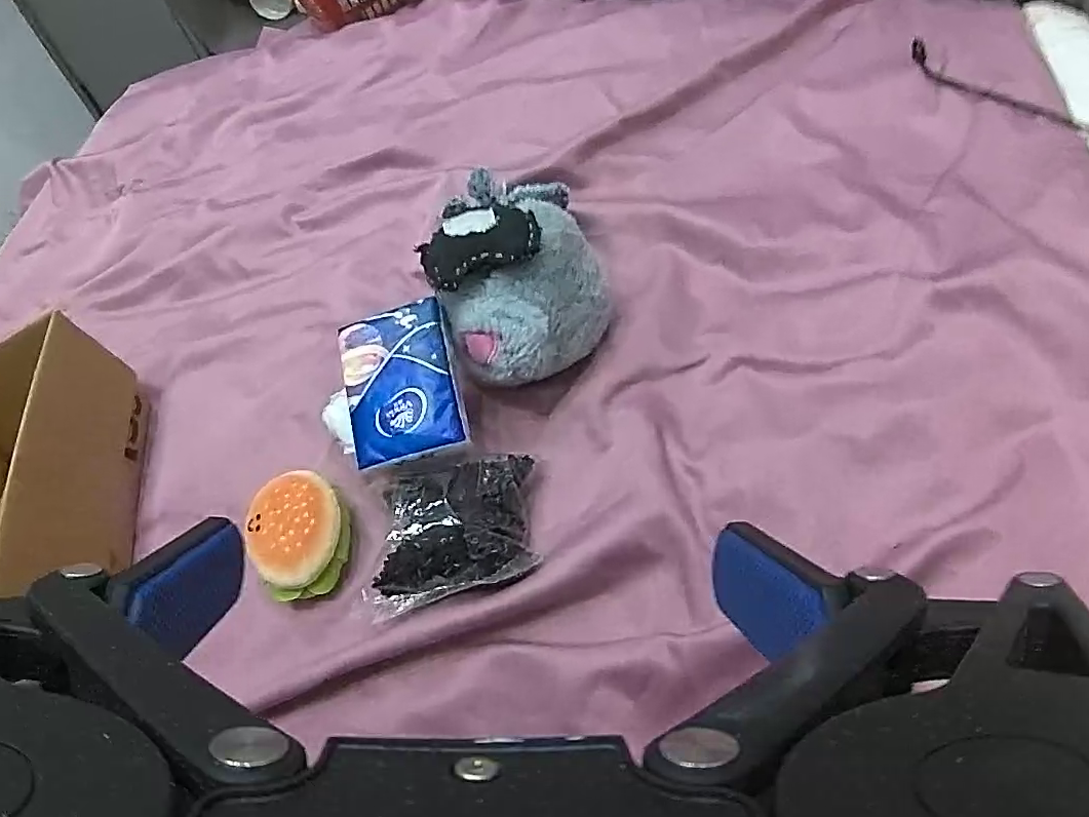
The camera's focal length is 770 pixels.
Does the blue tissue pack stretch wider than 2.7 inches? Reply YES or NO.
NO
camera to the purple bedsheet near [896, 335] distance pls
about 12.5 inches
